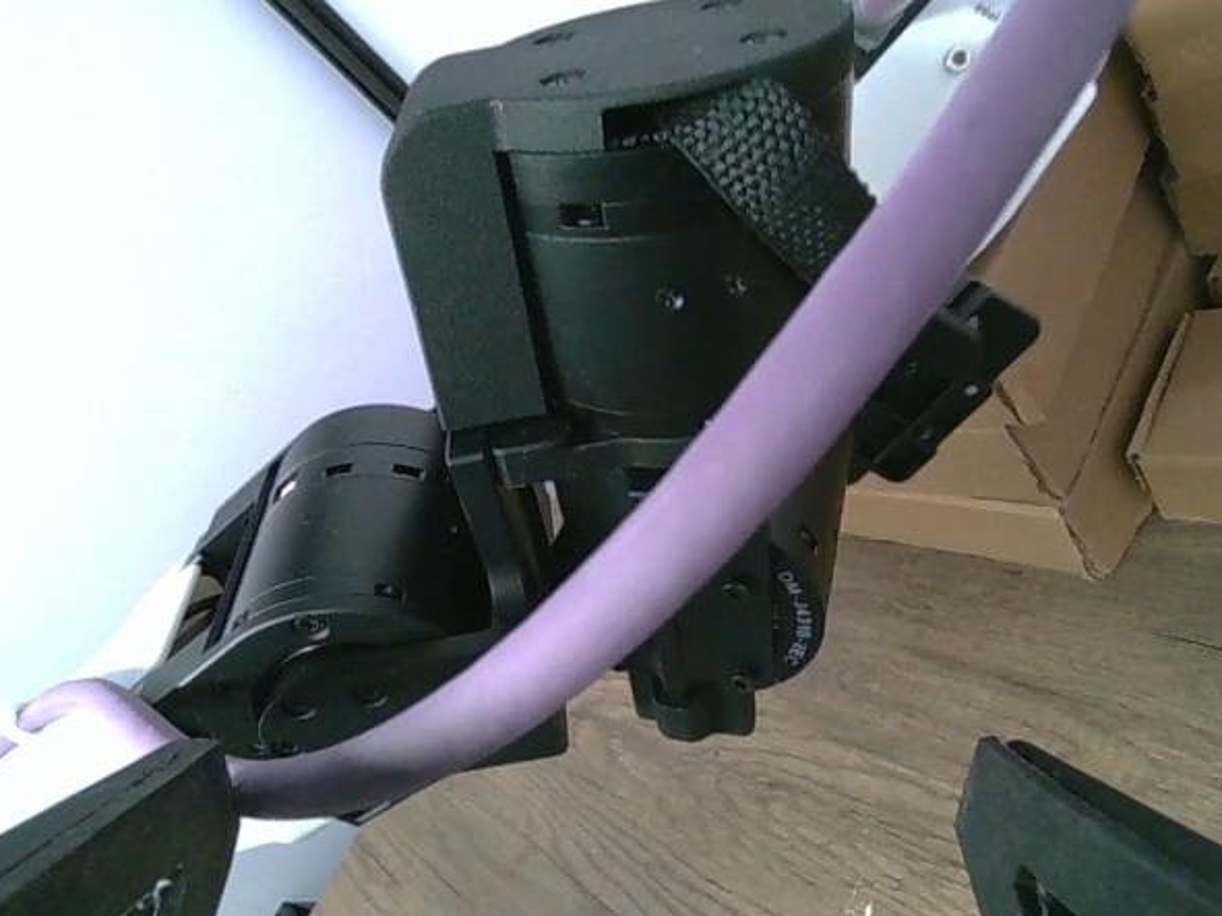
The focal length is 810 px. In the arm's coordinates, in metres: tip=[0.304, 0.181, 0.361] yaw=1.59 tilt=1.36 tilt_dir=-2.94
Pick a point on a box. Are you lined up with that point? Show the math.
Box: at (1189, 453)
Spot straight below the gripper: below the image
Offset right in the image ≈ 0.115 m
Offset up in the image ≈ 0.249 m
Image right, in the arm's axes = (cos(yaw), sin(yaw)) = (cos(1.59), sin(1.59)) = (-0.019, 1.000)
Image up, in the arm's axes = (-sin(yaw), cos(yaw)) = (-1.000, -0.019)
Move = offset right × image right + offset up × image up = 0.115 × (-0.019, 1.000) + 0.249 × (-1.000, -0.019) = (-0.251, 0.110) m
Goal = tip + move = (0.304, 0.181) + (-0.251, 0.110) = (0.053, 0.291) m
Distance to move = √((-0.251)² + 0.110²) = 0.274 m
Lined up (within 0.02 m)? 0.274 ≥ 0.02, so no
